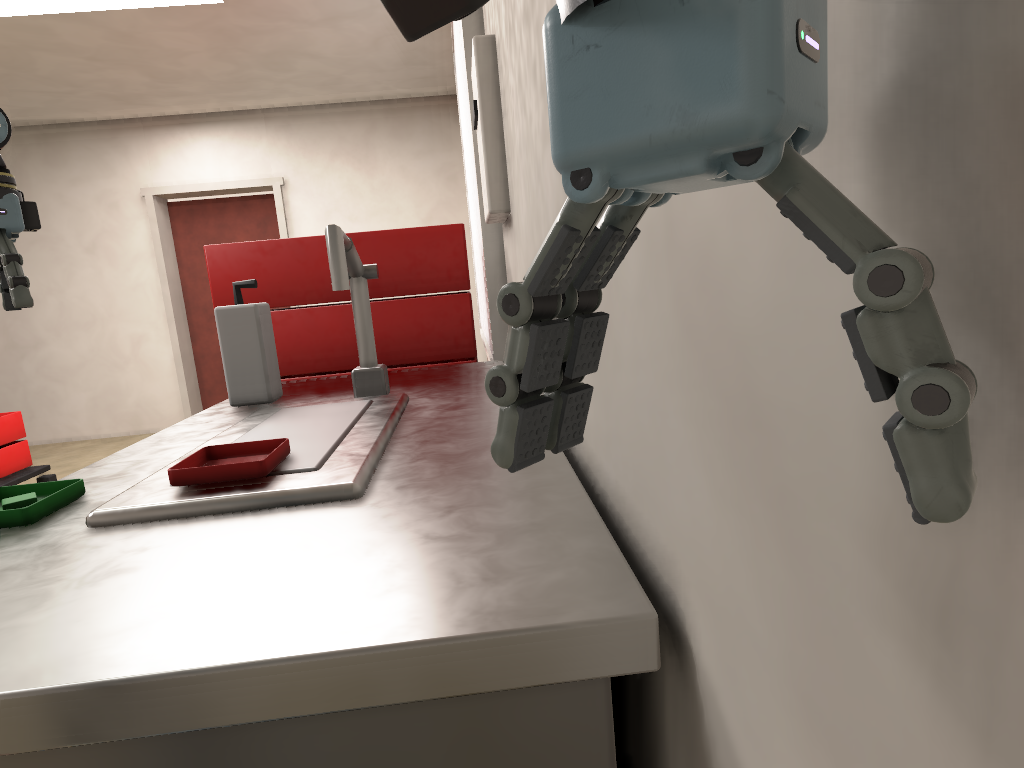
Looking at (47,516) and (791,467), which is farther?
(47,516)

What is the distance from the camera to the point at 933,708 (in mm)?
208

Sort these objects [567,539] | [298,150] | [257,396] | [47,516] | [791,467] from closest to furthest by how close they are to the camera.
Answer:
[791,467] < [567,539] < [47,516] < [257,396] < [298,150]

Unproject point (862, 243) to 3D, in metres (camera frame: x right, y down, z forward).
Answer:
(0.086, -0.035, 0.153)

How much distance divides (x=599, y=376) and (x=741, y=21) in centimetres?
57.3

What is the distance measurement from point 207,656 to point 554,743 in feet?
0.967

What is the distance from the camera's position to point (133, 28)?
394.4 cm

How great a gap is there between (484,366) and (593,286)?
174.0 cm

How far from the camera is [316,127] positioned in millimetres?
5856

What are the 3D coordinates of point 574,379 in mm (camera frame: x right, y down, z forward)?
(25, -2, 245)

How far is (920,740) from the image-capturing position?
0.217 meters

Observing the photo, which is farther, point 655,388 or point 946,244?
point 655,388

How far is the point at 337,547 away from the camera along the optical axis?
2.138ft

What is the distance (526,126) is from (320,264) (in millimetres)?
1119

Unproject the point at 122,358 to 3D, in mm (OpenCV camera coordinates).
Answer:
(-3783, -248, 6055)

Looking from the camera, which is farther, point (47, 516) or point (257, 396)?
point (257, 396)

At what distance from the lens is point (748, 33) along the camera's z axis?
0.144 metres

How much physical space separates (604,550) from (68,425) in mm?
7094

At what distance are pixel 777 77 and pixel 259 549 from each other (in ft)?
2.180

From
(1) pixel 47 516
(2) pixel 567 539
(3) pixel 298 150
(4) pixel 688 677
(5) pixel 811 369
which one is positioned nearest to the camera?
(5) pixel 811 369

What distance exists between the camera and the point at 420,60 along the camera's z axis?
16.233 ft

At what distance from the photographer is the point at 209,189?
5826 mm

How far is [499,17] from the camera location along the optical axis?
145.4 cm
